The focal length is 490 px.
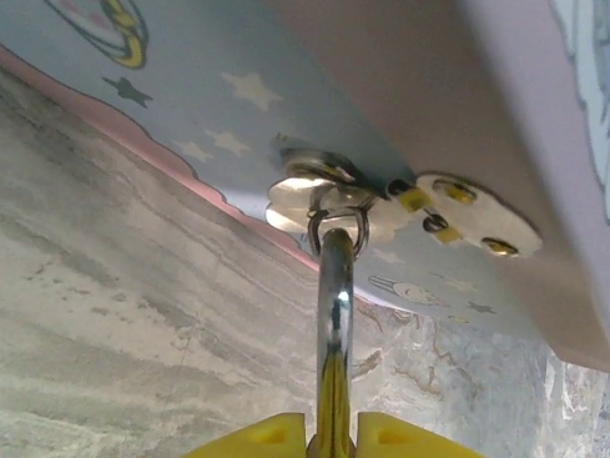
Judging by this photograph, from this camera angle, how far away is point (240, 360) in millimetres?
118

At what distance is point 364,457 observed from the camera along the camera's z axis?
6.9 centimetres

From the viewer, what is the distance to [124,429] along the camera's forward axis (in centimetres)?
9.7

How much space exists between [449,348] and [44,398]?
0.16 meters

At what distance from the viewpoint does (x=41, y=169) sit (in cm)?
8.2

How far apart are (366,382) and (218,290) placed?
0.238 ft

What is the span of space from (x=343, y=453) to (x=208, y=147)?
0.05 metres

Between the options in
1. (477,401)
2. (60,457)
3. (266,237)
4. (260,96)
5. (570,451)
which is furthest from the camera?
(570,451)

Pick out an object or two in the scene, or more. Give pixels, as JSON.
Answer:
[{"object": "pastel tin box", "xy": [414, 106]}]

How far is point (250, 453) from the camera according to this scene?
7.2 cm

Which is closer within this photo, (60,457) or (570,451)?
(60,457)

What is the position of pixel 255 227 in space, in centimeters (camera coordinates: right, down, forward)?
(-1.1, 0.0, 11.4)

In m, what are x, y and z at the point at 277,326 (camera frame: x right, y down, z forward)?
(-0.007, 0.025, 0.126)

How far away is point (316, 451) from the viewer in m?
0.07

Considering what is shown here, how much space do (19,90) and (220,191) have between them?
37mm

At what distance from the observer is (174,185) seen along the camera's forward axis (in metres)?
0.10

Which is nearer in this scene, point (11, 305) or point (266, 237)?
point (11, 305)

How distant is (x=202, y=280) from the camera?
10.7 centimetres
